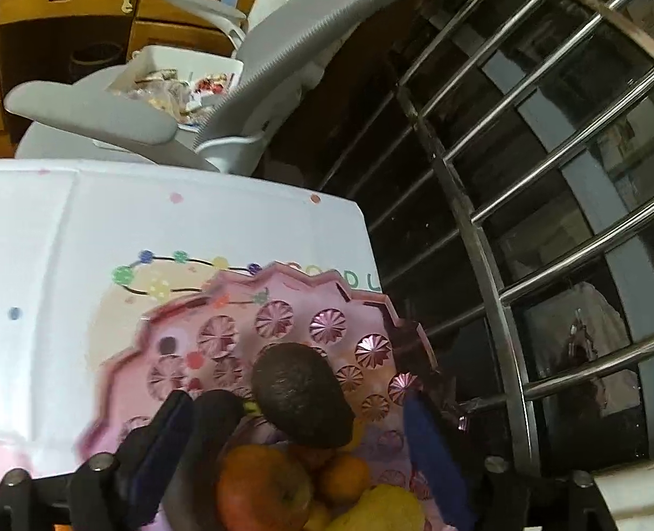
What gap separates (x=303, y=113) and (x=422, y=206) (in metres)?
0.431

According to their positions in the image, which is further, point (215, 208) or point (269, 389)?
point (215, 208)

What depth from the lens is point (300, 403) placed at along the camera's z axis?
0.185 meters

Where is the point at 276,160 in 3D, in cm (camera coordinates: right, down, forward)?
(-13.7, -29.9, 89.6)

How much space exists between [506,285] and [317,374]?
29.8 centimetres

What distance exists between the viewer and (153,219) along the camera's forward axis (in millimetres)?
262

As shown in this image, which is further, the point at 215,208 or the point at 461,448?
the point at 215,208

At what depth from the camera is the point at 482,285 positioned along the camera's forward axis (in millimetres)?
385

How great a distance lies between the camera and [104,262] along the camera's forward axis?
0.222 meters

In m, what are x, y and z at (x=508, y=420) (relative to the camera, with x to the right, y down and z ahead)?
(0.219, 0.172, 0.316)

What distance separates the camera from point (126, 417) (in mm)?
136

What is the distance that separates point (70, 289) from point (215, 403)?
0.146 m

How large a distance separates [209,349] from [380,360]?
0.132 m

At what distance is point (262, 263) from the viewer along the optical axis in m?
0.296

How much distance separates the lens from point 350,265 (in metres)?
0.348

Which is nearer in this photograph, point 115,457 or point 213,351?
point 115,457

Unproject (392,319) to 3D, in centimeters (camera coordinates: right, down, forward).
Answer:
(5.0, 4.0, 24.8)

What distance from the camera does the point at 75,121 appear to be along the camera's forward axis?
0.254 meters

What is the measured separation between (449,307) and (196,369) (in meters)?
0.357

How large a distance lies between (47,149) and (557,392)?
0.857m

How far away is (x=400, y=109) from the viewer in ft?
1.904

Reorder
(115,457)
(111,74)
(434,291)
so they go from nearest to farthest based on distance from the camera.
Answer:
(115,457)
(434,291)
(111,74)

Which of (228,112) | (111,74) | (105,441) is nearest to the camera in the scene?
(105,441)
